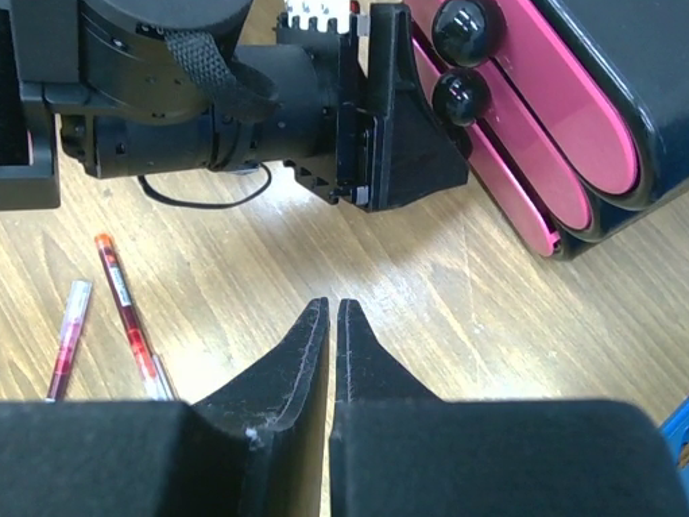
**Based on the image, should the gripper go left or right to approach the red pen at (155,388)?
1. right
2. left**
2

**Is 30 millimeters forward too short, in the sense that the gripper's fingertips would stop short of the red pen at (155,388)?
1. No
2. Yes**
2

